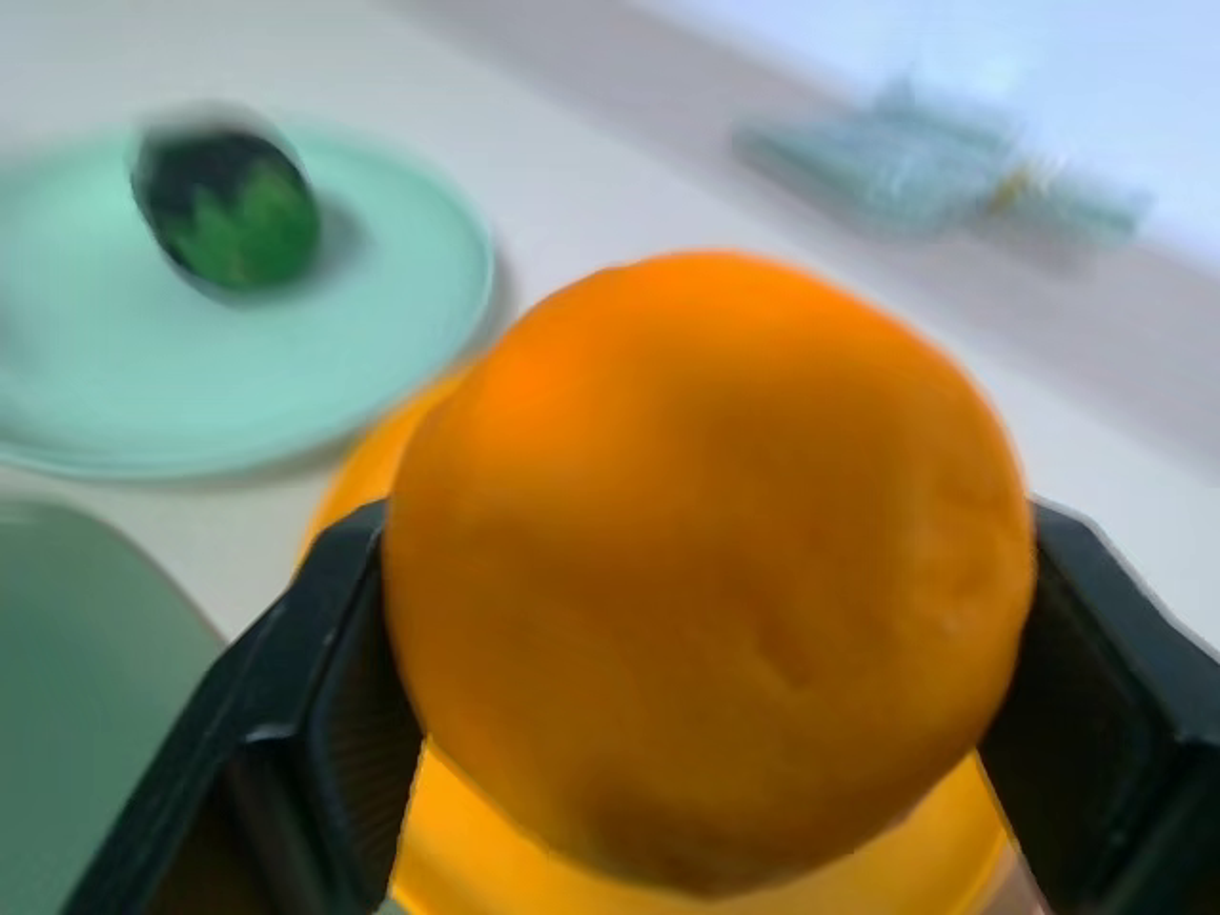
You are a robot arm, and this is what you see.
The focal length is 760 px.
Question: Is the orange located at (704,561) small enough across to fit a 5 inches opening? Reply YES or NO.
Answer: YES

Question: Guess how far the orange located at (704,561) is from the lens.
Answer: About 60 millimeters from the camera.

